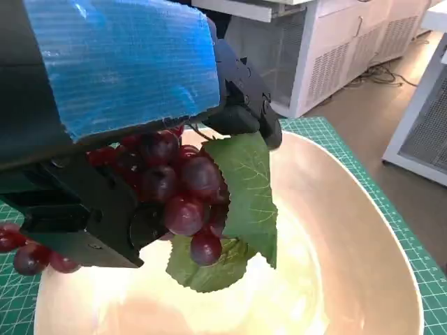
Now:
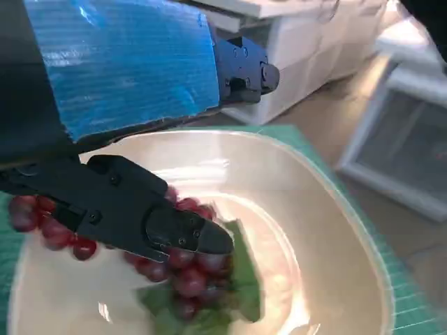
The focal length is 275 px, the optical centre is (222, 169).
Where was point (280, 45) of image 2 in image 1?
[316, 32]
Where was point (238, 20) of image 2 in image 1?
[269, 10]
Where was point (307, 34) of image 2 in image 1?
[347, 17]
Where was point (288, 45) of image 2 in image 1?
[325, 30]
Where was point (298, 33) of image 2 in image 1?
[336, 17]
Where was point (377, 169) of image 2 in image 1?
[427, 160]
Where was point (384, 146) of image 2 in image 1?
[436, 135]
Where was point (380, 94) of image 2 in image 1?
[431, 77]
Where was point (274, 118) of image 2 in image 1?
[310, 109]
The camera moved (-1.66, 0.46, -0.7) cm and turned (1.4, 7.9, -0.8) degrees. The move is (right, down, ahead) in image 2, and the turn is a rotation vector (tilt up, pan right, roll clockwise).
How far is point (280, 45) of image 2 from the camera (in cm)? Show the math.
Same point in image 1: (316, 32)
Lens distortion: small
With the camera's turn undone = (316, 32) rotated by (-1.4, -7.9, 0.8) degrees = (276, 46)
Parallax in x = 276 − 280 = -4 px, too small to triangulate
Depth by eye ≈ 147.9 cm
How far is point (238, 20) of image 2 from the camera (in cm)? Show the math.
Same point in image 1: (269, 10)
Lens distortion: small
With the camera's turn undone = (269, 10) rotated by (-1.4, -7.9, 0.8) degrees = (232, 21)
Parallax in x = 232 − 238 = -6 px, too small to triangulate
Depth by eye ≈ 130.9 cm
